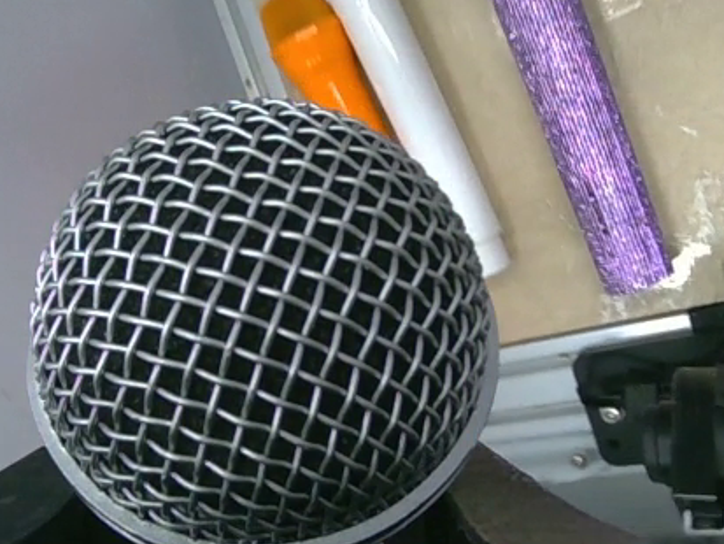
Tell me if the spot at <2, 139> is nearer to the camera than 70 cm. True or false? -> True.
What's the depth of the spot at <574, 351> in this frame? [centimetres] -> 45.2 cm.
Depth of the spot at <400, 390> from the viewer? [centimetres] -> Roughly 8.0 cm.
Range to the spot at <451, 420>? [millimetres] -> I'd say 86 mm.
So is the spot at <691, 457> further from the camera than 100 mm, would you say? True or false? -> True.
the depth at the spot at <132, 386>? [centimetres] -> Around 7.6 cm.
